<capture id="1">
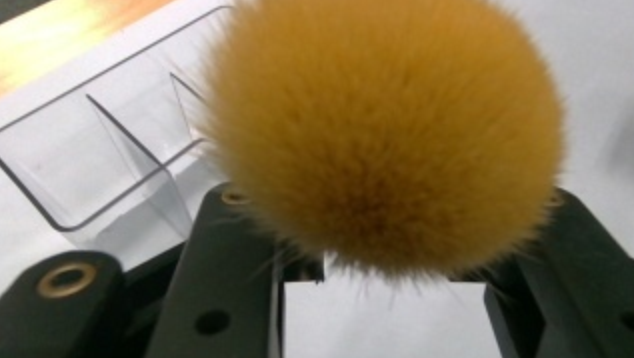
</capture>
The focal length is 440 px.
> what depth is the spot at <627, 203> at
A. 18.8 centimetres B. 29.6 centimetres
B.
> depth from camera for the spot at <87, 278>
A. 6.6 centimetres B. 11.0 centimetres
A.
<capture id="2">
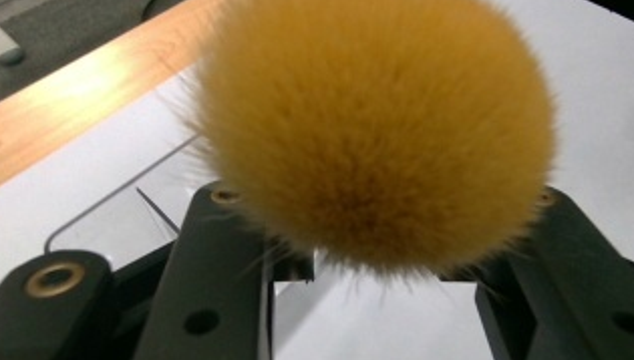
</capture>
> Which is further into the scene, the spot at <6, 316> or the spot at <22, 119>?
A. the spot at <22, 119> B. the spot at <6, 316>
A.
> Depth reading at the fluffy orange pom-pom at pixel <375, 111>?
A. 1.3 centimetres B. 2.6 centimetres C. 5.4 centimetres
C.
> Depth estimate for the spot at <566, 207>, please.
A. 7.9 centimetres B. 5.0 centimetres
A.
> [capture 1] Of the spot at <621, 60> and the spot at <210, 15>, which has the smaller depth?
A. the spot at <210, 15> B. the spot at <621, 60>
A.
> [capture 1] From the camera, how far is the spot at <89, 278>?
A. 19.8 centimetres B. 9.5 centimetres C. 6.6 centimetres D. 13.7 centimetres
C.
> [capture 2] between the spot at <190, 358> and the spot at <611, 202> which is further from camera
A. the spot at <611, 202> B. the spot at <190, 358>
A.
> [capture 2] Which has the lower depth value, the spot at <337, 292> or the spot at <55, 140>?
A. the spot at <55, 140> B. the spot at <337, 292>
B.
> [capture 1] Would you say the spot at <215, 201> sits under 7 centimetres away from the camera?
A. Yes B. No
B.
